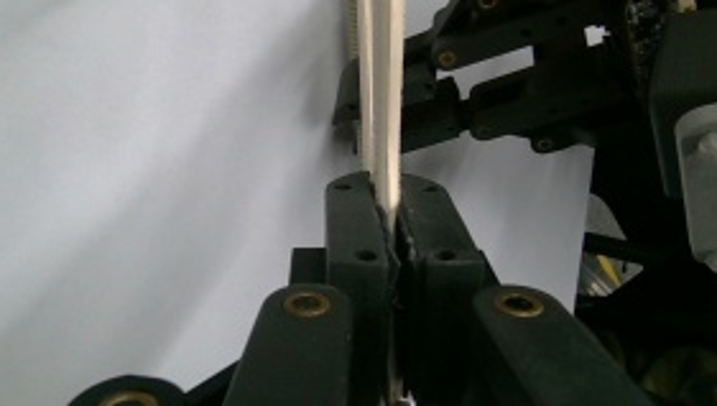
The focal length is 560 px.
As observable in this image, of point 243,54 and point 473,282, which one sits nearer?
point 473,282

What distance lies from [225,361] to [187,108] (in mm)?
81

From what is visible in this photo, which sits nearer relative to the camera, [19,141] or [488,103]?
[19,141]

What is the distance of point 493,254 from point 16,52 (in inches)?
7.38

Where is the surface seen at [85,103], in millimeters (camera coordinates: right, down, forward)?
(-78, -28, 157)

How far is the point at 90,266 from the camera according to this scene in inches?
5.48

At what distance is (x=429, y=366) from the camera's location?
0.086 meters

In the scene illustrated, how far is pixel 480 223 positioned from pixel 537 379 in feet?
0.612

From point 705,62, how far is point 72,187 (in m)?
0.151

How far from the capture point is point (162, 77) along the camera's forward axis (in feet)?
0.579

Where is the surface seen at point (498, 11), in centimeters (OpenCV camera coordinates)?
(3.9, -5.3, 15.7)

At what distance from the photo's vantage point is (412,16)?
0.916ft

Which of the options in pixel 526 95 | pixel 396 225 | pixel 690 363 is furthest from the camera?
pixel 690 363

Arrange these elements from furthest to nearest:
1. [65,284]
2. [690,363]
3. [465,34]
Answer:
[690,363] > [465,34] > [65,284]

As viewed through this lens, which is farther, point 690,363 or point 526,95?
point 690,363

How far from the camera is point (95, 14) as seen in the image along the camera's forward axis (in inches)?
6.75

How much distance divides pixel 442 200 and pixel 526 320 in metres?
0.039

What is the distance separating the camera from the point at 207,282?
6.17 inches

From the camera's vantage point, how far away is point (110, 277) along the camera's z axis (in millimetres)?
141

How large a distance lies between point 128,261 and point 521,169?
0.201 metres

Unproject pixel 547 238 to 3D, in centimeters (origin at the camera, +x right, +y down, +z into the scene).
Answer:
(9.2, 1.8, 27.1)

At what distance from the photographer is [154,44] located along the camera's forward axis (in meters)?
0.180

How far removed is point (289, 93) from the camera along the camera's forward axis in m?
0.208
